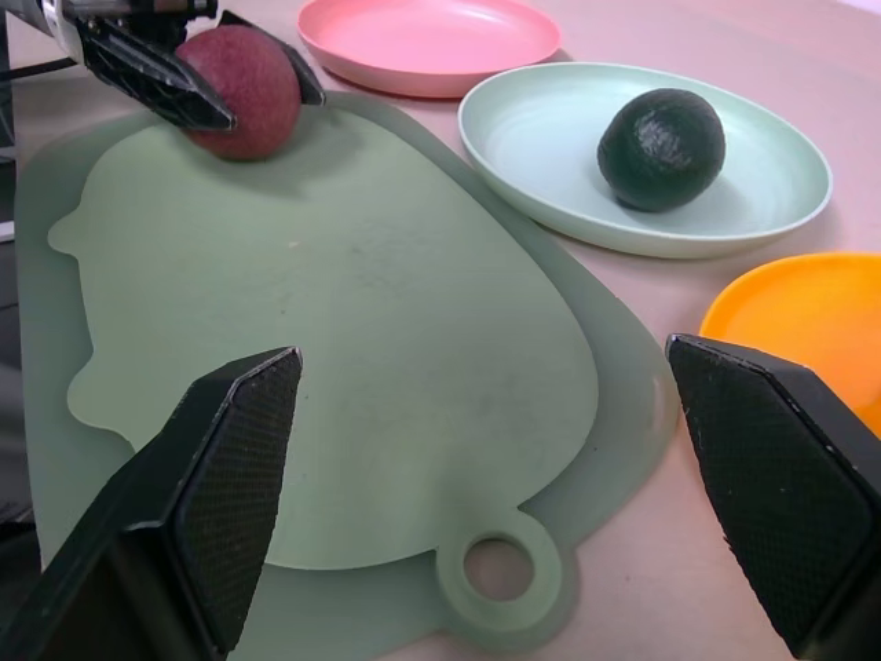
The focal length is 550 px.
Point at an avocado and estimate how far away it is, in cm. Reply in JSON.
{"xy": [662, 145], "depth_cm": 23.4}
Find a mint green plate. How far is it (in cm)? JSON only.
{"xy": [355, 613], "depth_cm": 13.7}
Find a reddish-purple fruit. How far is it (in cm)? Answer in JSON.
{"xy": [249, 69], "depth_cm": 24.4}
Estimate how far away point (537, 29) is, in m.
0.408
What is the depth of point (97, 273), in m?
0.220
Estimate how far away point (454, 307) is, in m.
0.219
